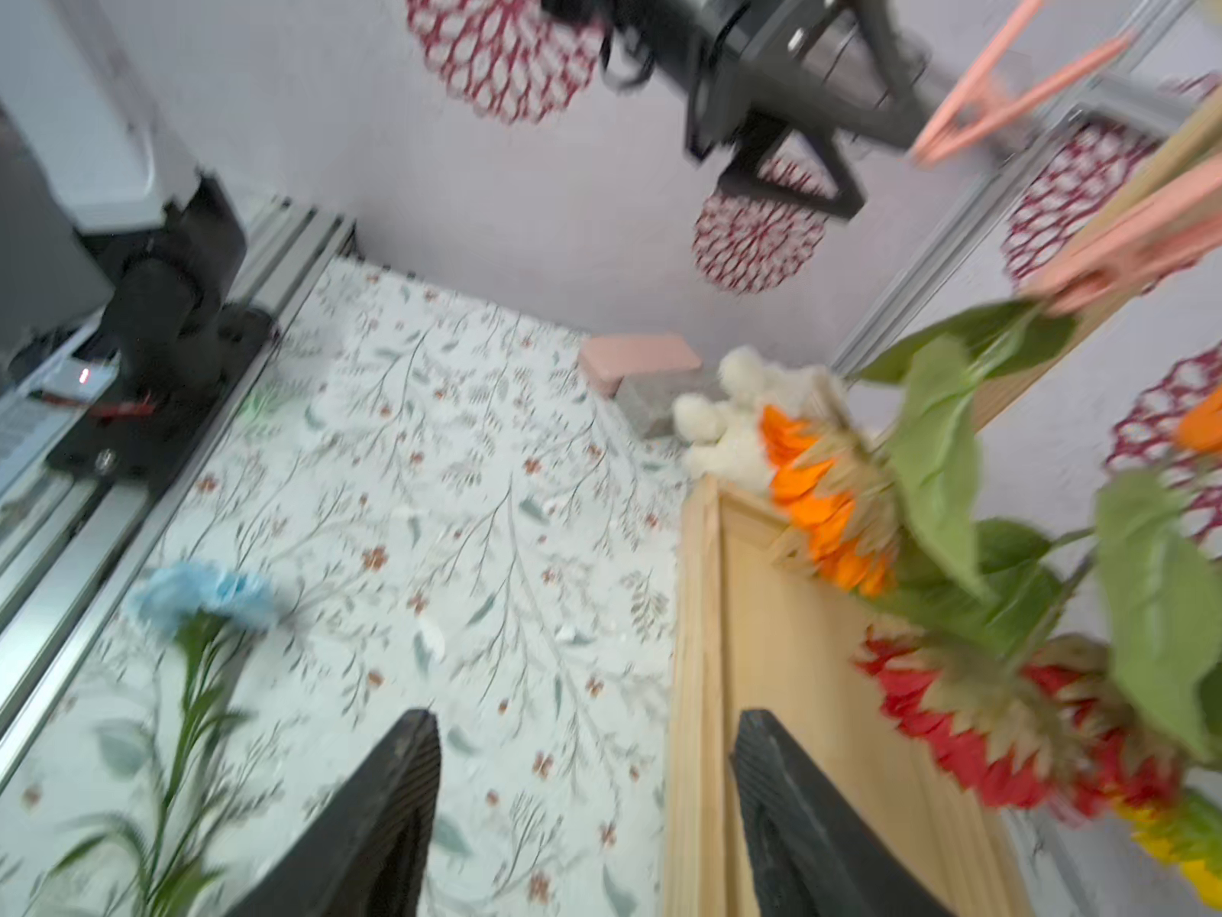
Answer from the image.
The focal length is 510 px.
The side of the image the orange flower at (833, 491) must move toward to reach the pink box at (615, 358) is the left.
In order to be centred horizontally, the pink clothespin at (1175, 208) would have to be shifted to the left.
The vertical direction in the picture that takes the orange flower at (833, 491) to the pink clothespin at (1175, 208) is up.
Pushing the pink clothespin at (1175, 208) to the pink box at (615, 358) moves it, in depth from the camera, farther
